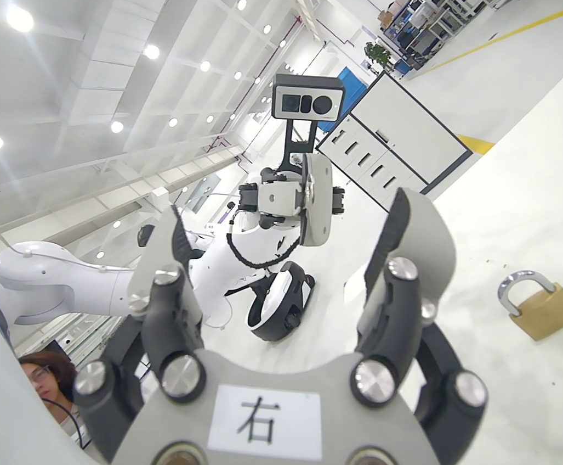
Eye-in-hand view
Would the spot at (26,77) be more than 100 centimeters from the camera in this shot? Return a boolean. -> True
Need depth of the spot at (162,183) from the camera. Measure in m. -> The depth is 5.332 meters.
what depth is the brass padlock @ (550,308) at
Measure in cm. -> The depth is 20.0 centimeters.
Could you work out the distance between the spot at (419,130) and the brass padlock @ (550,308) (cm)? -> It's about 196.6 centimeters.
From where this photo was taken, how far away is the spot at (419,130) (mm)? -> About 1814 millimeters.
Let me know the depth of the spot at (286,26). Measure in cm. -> Estimated at 542.5 centimeters.
